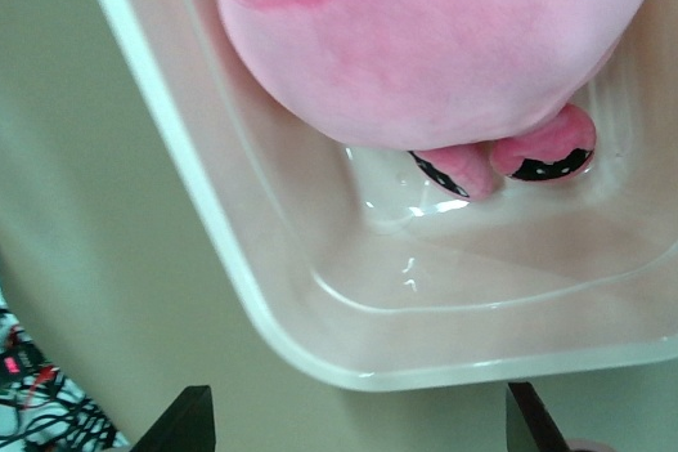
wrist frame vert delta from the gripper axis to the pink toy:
12.0 centimetres up
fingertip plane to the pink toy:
1.7 centimetres
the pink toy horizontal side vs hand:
Right
